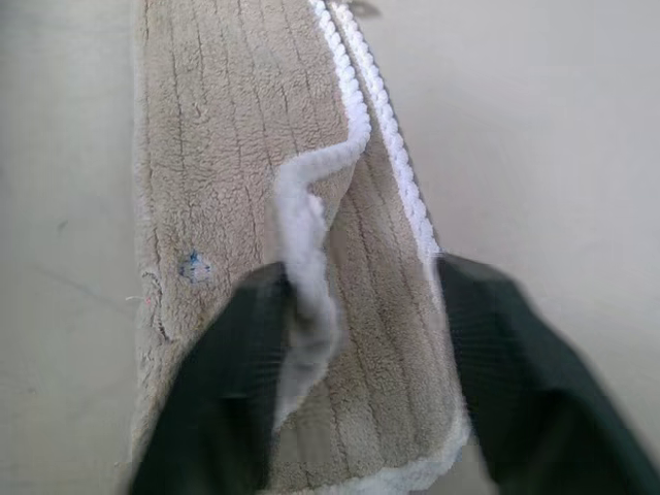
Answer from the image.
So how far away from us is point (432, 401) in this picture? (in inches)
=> ~4.7 inches
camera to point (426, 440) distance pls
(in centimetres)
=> ~11.6 centimetres
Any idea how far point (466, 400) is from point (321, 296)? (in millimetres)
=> ~43 millimetres
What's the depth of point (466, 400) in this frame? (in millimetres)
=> ~84 millimetres
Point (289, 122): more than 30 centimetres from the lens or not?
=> No
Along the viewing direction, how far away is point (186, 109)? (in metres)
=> ~0.176 metres
